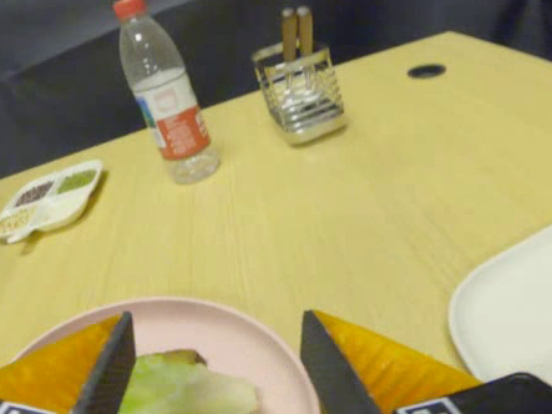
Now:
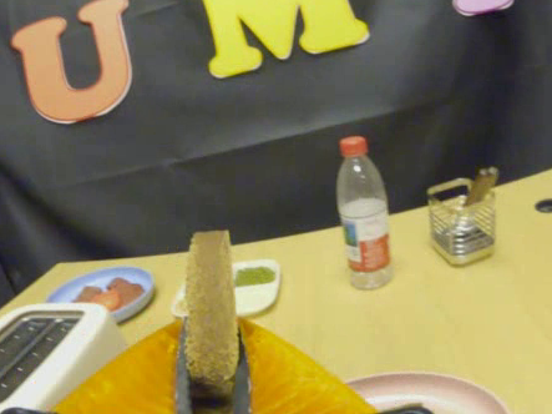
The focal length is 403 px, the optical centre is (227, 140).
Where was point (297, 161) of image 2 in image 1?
hidden
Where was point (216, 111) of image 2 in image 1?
[47, 14]
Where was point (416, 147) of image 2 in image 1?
[269, 27]
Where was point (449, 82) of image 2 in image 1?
out of view
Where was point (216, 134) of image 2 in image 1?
[45, 39]
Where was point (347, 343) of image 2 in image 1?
[149, 249]
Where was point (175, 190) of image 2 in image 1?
[16, 105]
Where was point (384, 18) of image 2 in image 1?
out of view
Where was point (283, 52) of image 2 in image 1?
out of view
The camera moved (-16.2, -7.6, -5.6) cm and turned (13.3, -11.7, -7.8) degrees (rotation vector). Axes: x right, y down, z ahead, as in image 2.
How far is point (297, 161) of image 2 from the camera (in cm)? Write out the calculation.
Same point in image 1: hidden, so can't triangulate
Depth by eye ≈ 87.9 cm
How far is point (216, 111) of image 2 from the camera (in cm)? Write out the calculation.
Same point in image 1: (47, 14)
Lens distortion: too large to triangulate
Depth by eye ≈ 89.0 cm
